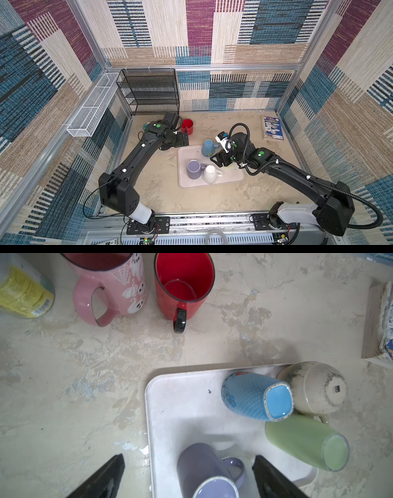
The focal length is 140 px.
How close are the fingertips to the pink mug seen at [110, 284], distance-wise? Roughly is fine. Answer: ~0.19 m
